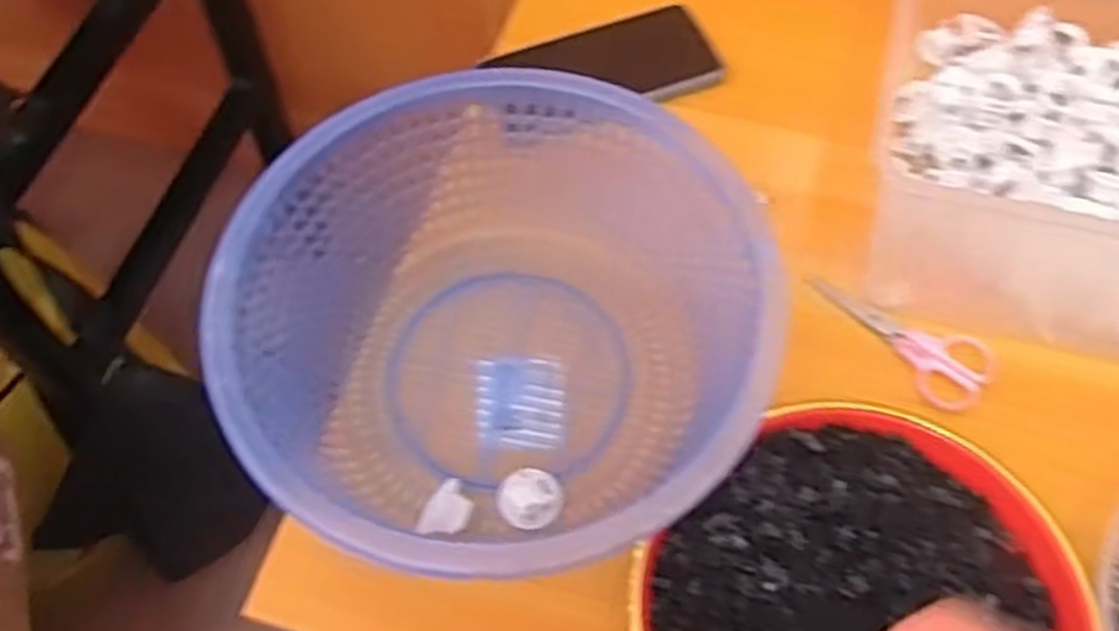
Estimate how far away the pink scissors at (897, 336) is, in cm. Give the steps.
Edges: (805, 281), (992, 354)
Actual size across the view ≈ 12.0 cm
Apparent size = sqrt((992 - 805)^2 + (354 - 281)^2) = 201 px
Focal length ≈ 950 px
Depth = focal length * actual size / apparent size = 950 * 12.0 / 201 = 56.7 cm
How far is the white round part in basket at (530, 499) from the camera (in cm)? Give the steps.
Edges: (495, 499), (564, 499)
Actual size across the view ≈ 3.8 cm
Apparent size = 564 - 495 = 69 px
Depth = focal length * actual size / apparent size = 950 * 3.8 / 69 = 52.3 cm
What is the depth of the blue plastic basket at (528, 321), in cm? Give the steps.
Edges: (200, 314), (788, 317)
Actual size across the view ≈ 31.4 cm
Apparent size = sqrt((788 - 200)^2 + (317 - 314)^2) = 588 px
Depth = focal length * actual size / apparent size = 950 * 31.4 / 588 = 50.7 cm
